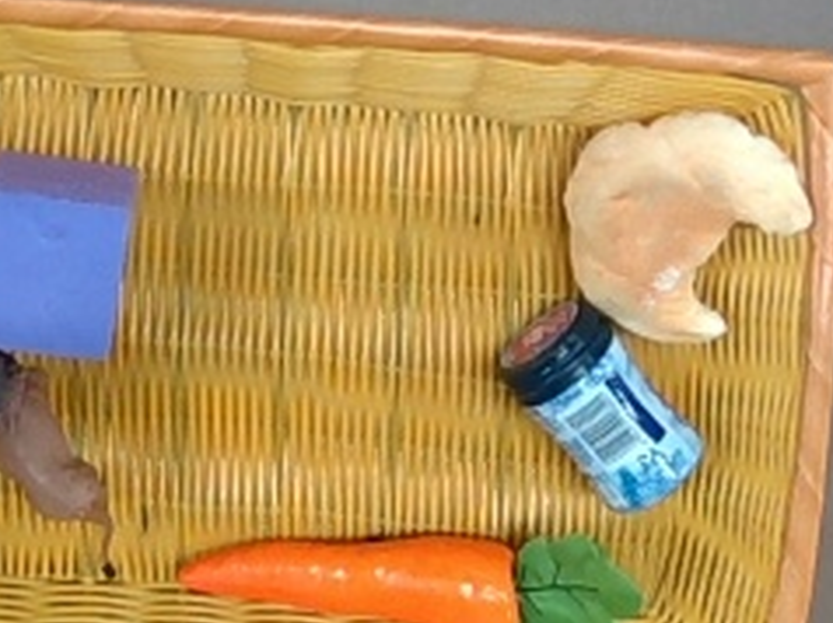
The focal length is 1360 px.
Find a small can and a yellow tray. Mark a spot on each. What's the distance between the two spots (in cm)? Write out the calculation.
Small can: at (565, 365), depth ≈ 53.5 cm
Yellow tray: at (344, 236), depth ≈ 56.8 cm
Difference in the image plane ≈ 10.0 cm
Depth difference = 56.8 − 53.5 = 3.3 cm
Distance = √(difference in the image plane² + depth difference²) = √(10.0² + 3.3²) = 10.5 cm
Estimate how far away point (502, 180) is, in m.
0.567
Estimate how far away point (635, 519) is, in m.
0.587
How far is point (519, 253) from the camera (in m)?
0.571
